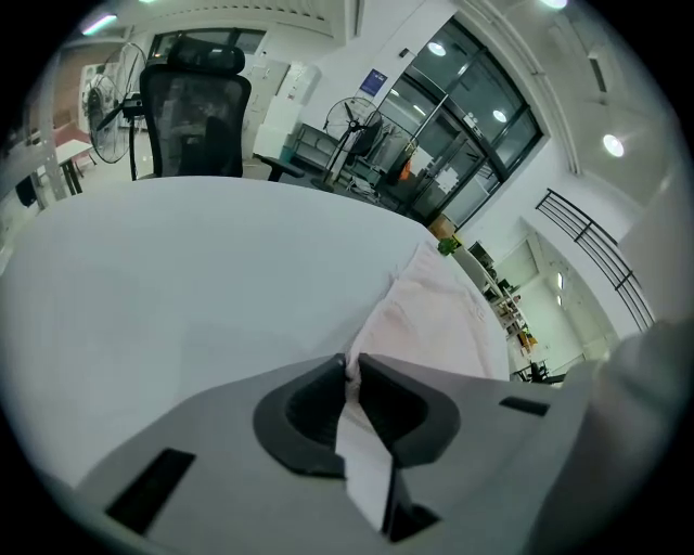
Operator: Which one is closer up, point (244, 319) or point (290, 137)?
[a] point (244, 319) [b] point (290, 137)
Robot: [a] point (244, 319)
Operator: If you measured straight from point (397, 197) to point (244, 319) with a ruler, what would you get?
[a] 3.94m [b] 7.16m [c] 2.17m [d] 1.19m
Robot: [a] 3.94m
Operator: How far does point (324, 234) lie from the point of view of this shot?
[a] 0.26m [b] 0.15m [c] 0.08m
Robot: [a] 0.26m
